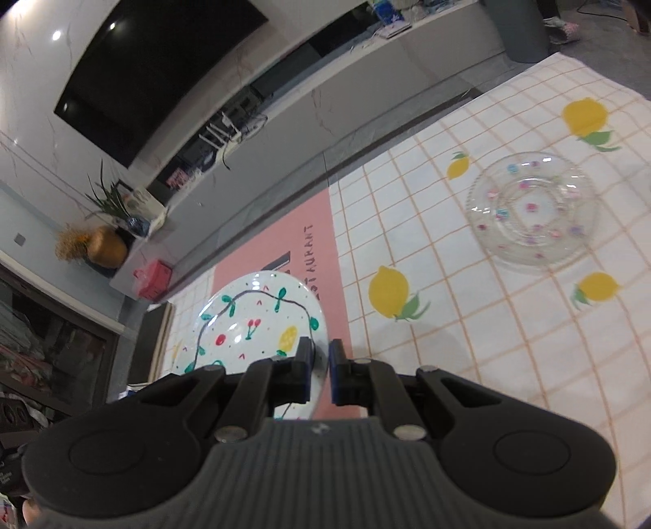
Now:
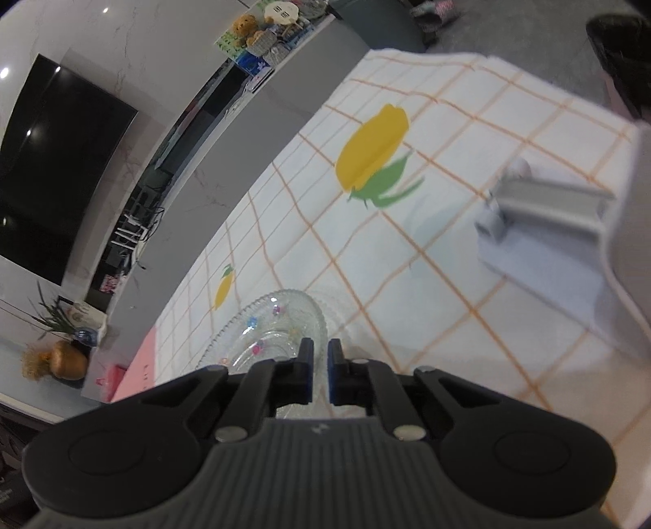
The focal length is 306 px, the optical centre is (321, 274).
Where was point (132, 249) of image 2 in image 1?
[218, 148]
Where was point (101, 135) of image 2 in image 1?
[223, 32]
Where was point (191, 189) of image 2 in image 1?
[303, 105]
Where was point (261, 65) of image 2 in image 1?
[394, 18]
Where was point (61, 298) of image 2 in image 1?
[121, 183]
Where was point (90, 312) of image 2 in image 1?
[148, 202]
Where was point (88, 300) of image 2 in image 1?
[150, 190]
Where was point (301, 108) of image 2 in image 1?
[427, 68]
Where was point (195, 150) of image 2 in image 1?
[310, 73]
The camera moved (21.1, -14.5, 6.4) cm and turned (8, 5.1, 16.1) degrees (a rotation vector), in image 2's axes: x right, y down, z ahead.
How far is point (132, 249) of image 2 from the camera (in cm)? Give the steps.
Same point in image 1: (218, 148)
Lens distortion: too large to triangulate
Depth by eye ≈ 150.0 cm
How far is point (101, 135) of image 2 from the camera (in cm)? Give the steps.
Same point in image 1: (223, 32)
Lens distortion: too large to triangulate
Depth by eye ≈ 105.1 cm
